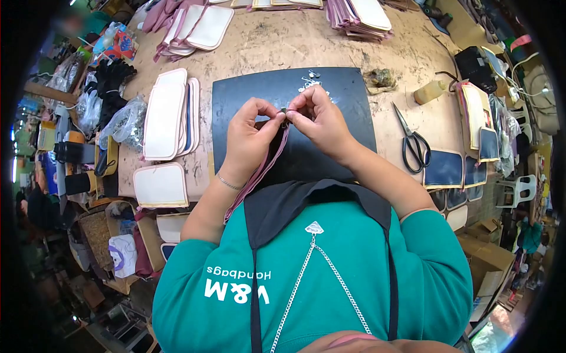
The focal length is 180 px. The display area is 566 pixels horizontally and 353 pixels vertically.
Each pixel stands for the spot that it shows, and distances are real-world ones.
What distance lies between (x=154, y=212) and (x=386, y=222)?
2.777ft

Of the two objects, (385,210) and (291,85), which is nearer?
(385,210)

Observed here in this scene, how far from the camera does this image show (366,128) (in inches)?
16.06

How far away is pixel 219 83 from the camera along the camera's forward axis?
42.0 centimetres

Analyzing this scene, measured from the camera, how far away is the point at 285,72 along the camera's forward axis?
1.350 ft

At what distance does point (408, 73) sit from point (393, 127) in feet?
0.734

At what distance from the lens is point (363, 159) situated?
0.902ft

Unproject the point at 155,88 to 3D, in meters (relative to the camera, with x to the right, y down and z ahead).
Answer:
(-0.403, -0.263, 0.398)

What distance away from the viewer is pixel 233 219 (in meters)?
0.283

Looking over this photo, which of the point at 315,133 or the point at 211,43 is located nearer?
the point at 315,133

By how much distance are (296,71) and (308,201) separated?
0.342 m

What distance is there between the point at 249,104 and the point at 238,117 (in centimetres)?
2.5

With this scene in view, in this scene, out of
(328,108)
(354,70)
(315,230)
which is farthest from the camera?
(354,70)

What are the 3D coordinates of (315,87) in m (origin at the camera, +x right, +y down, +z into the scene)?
(0.041, -0.129, 0.245)

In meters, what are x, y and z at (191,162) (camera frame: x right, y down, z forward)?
(-0.264, -0.033, 0.444)

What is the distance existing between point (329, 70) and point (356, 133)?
0.609ft

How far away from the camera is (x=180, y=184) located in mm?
441

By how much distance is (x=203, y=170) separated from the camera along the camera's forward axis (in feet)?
1.464

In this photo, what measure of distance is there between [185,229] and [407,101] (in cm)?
66.2

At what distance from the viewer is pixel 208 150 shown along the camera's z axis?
1.456 feet

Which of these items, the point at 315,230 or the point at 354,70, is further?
the point at 354,70

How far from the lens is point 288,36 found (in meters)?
0.432

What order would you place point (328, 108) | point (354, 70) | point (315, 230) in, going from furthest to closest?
1. point (354, 70)
2. point (328, 108)
3. point (315, 230)
